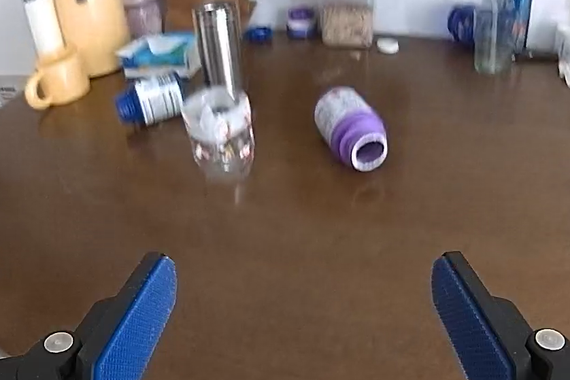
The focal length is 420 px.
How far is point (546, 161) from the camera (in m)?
0.451
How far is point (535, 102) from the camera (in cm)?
56.9
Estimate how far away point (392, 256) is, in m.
0.356
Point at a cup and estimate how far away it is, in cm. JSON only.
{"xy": [59, 79], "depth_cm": 62.5}
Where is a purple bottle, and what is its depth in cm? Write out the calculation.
Position in the image: (350, 126)
Endpoints: (331, 148), (373, 110)
Apparent size = sqrt((373 - 331)**2 + (148 - 110)**2) = 57 px
Real size ~ 6.1 cm
Depth = focal length * real size / apparent size = 420 * 6.1 / 57 = 44.9 cm
